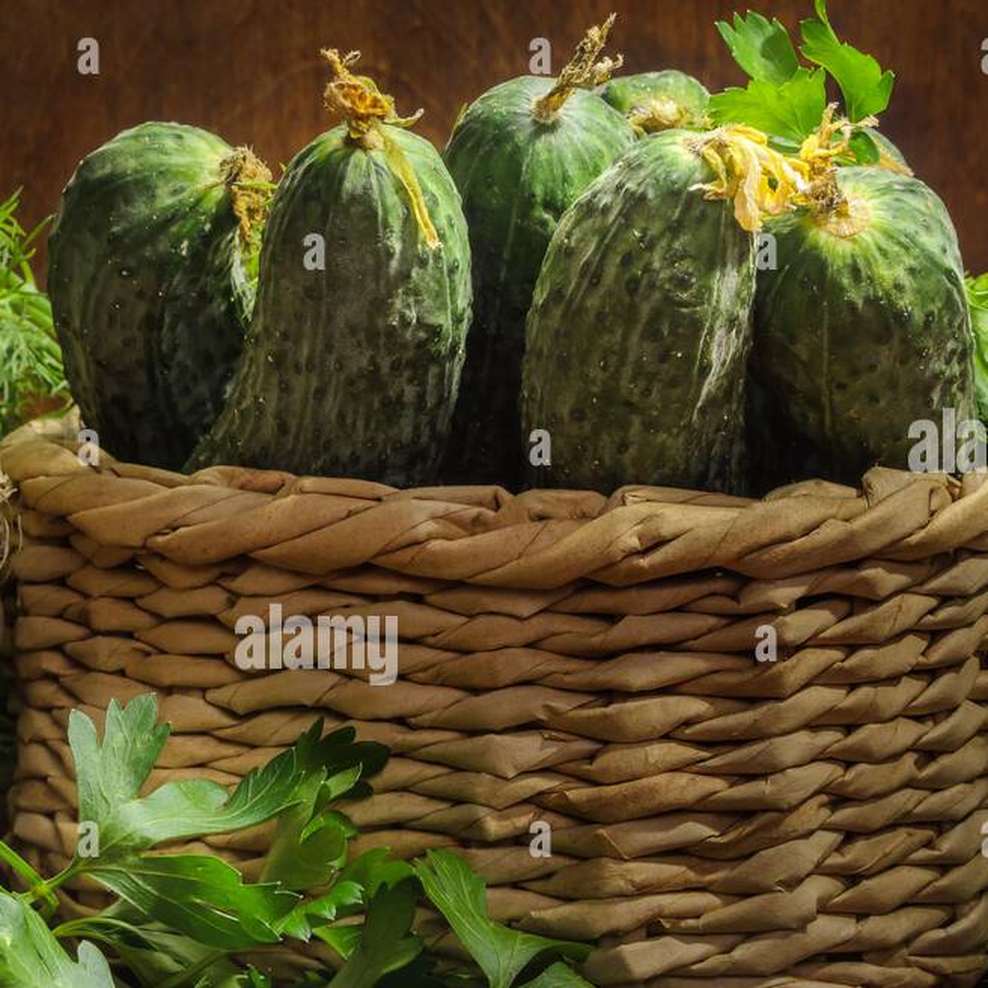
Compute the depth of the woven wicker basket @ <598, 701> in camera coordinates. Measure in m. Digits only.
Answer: 0.567
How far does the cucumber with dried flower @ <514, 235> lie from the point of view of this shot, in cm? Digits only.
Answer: 61.3
